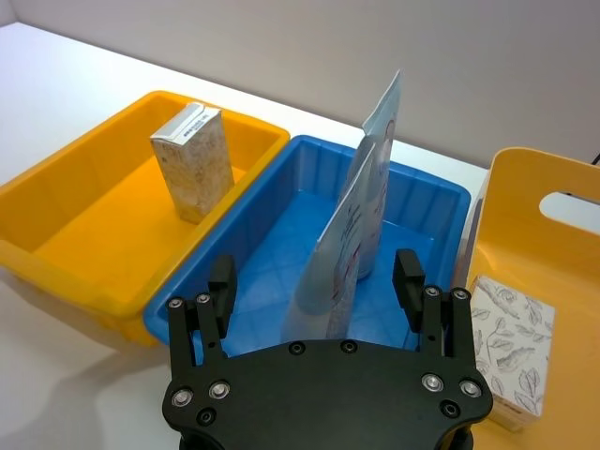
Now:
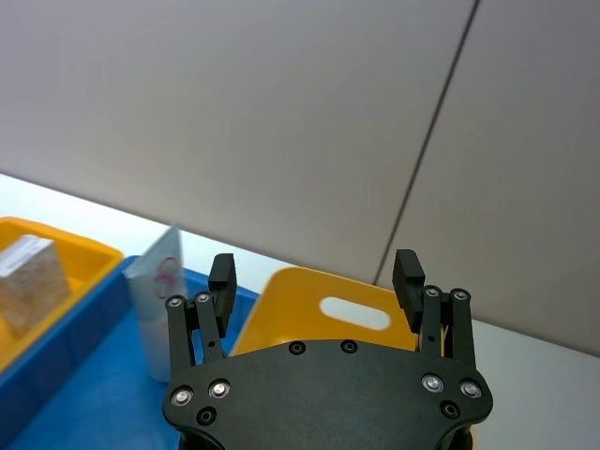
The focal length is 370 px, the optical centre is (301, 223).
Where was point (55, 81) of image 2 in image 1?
out of view
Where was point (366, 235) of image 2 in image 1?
[584, 121]
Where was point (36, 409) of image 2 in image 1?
hidden
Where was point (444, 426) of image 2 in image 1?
on the gripper
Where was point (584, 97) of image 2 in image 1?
out of view
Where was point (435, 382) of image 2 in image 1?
on the gripper
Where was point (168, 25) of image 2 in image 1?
out of view
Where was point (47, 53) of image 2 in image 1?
out of view
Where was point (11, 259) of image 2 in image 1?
[184, 126]
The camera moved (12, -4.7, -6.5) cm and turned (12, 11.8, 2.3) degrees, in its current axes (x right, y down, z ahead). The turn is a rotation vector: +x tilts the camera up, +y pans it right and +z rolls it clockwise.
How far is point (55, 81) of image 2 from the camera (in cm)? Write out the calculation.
Match in image 1: out of view, so can't triangulate
Depth by eye ~ 51.5 cm
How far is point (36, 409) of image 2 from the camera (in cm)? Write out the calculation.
Match in image 1: hidden, so can't triangulate
Depth by eye ~ 33.9 cm
